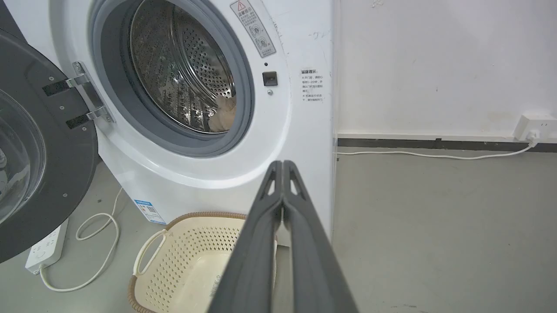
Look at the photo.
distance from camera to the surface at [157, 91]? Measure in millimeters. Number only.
526
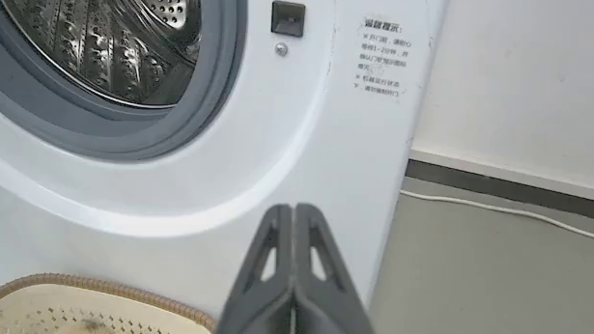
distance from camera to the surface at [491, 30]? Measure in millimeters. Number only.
778
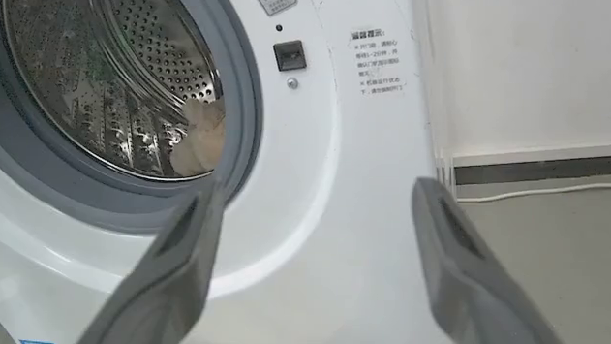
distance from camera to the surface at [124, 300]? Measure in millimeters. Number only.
77
